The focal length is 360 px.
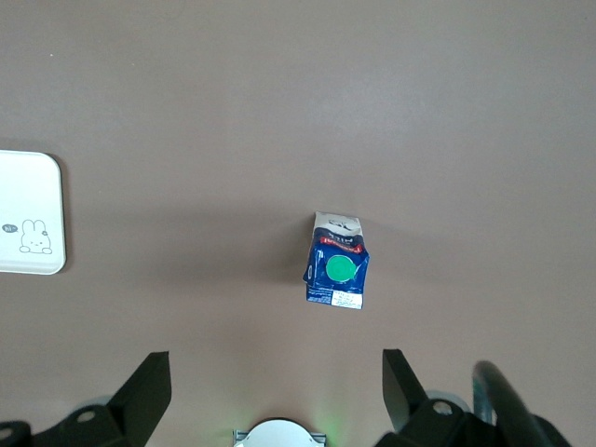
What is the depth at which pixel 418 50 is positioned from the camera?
0.568m

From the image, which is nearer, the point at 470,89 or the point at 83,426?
the point at 83,426

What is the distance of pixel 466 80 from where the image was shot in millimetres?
575

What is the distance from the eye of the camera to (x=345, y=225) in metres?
0.561

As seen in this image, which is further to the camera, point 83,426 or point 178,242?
point 178,242

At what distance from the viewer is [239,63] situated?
0.581 metres

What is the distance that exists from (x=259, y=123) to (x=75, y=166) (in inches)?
13.02

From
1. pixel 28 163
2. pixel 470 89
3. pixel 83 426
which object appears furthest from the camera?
pixel 28 163

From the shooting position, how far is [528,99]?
578 mm

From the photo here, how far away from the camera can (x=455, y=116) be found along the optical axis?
0.587 m

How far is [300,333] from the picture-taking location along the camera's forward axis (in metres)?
0.674

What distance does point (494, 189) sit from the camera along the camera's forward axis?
0.609m

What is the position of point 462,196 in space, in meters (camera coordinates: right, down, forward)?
(0.277, -0.048, 0.613)

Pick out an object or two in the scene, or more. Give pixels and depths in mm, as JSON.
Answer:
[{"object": "tray", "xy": [29, 213], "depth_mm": 639}]

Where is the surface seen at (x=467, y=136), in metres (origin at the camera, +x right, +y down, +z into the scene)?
(0.276, -0.147, 0.593)

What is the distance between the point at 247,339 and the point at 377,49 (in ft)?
1.818

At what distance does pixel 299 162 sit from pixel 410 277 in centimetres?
28.5

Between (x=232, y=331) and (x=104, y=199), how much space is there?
332 mm
